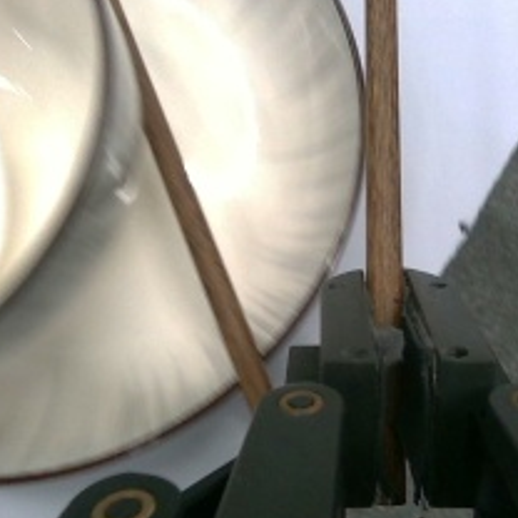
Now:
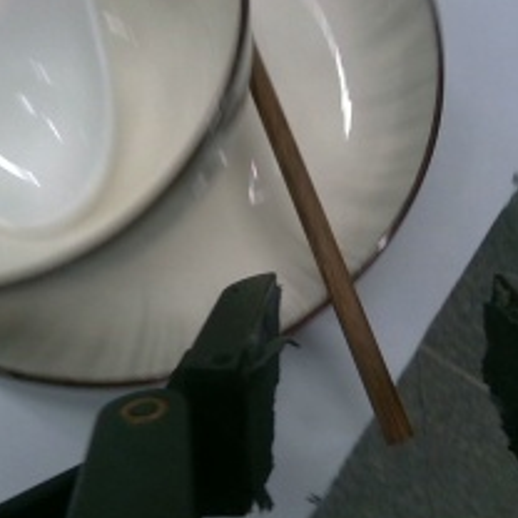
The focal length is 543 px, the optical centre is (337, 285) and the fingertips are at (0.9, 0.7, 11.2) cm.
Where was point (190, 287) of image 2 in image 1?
[104, 359]
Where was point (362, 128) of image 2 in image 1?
[281, 186]
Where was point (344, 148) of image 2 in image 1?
[262, 213]
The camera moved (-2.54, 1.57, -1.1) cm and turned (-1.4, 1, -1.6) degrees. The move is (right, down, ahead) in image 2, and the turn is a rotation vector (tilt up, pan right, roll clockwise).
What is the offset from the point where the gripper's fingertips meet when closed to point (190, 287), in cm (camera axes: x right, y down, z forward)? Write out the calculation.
In image 1: (104, 359)
Lens distortion: small
With the camera's turn undone = (104, 359) rotated by (1.4, -1, 1.6) degrees = (92, 339)
Shift in x = 92 − 190 = -98 px
Pixels from centre = 92 − 337 = -245 px
Depth = (focal length × move right − pixels from centre × move ahead) ÷ shift = (543 × (-2.54) − (-245) × (-1.1)) ÷ (-98) = (-1379.22 − 269.5) ÷ (-98) = -1648.72 ÷ (-98) = 16.8 cm
Right of the camera = (x − centre x) × depth ÷ focal length = (190 − 337) × 16.8 ÷ 543 = -4.5 cm
Down from the camera = (y − centre y) × depth ÷ focal length = (287 − 285) × 16.8 ÷ 543 = 0.1 cm
Offset = (right, down, depth) − fingertips = (-4.5, 0.1, 16.8) − (0.9, 0.7, 11.2) = (-5.4, -0.6, 5.6) cm
Between the fingers? no
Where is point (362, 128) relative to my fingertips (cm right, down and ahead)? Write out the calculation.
In image 1: (281, 186)
Lens distortion: small
With the camera's turn undone = (281, 186) rotated by (1.4, -1, 1.6) degrees = (274, 170)
Shift in x = 274 − 362 = -88 px
Pixels from centre = 274 − 337 = -63 px
Depth = (focal length × move right − pixels from centre × move ahead) ÷ shift = (543 × (-2.54) − (-63) × (-1.1)) ÷ (-88) = (-1379.22 − 69.3) ÷ (-88) = -1448.52 ÷ (-88) = 16.5 cm
Right of the camera = (x − centre x) × depth ÷ focal length = (362 − 337) × 16.5 ÷ 543 = 0.8 cm
Down from the camera = (y − centre y) × depth ÷ focal length = (128 − 285) × 16.5 ÷ 543 = -4.8 cm
Offset = (right, down, depth) − fingertips = (0.8, -4.8, 16.5) − (0.9, 0.7, 11.2) = (-0.1, -5.5, 5.3) cm
Between the fingers? no
